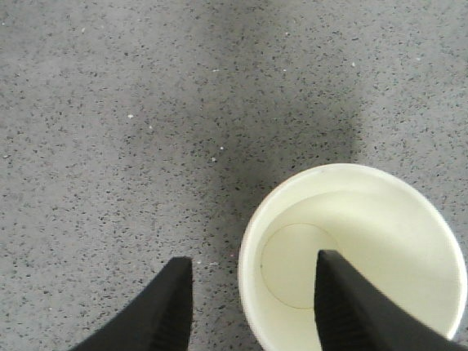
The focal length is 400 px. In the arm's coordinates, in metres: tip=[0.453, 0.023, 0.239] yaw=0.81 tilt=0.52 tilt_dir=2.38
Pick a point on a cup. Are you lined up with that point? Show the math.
Cup: pixel (384, 237)
Going straight down, the gripper lands at: (250, 269)
Error right in the picture ≈ 0.063 m
Error up in the picture ≈ 0.013 m
Picture right, in the arm's axes = (cos(yaw), sin(yaw)) = (cos(0.81), sin(0.81)) = (0.689, 0.724)
Picture up, in the arm's axes = (-sin(yaw), cos(yaw)) = (-0.724, 0.689)
Move = error right · picture right + error up · picture up = 0.063 · (0.689, 0.724) + 0.013 · (-0.724, 0.689) = (0.034, 0.055) m
Goal = tip + move = (0.453, 0.023) + (0.034, 0.055) = (0.487, 0.078) m
Distance to move = √(0.034² + 0.055²) = 0.065 m
Lined up (within 0.02 m)? 0.065 ≥ 0.02, so no
